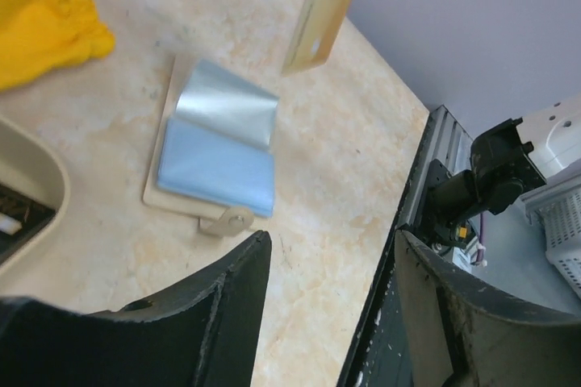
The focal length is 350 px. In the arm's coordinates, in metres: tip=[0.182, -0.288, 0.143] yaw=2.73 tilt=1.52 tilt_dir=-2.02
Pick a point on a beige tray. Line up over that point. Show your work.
Beige tray: pixel (22, 164)
Going straight down, the gripper lands at: (209, 316)
Gap right in the picture ~ -0.128 m
Gap up in the picture ~ 0.052 m
Picture right, in the arm's axes = (cos(yaw), sin(yaw)) = (cos(2.73), sin(2.73)) = (-0.916, 0.400)
Picture up, in the arm's axes = (-sin(yaw), cos(yaw)) = (-0.400, -0.916)
Move = gap right * picture right + gap up * picture up = -0.128 * (-0.916, 0.400) + 0.052 * (-0.400, -0.916) = (0.096, -0.099) m
Goal = tip + move = (0.182, -0.288) + (0.096, -0.099) = (0.278, -0.387) m
Distance to move = sqrt(0.096**2 + (-0.099)**2) = 0.138 m
Lined up before the move (within 0.02 m)? 0.138 >= 0.02, so no
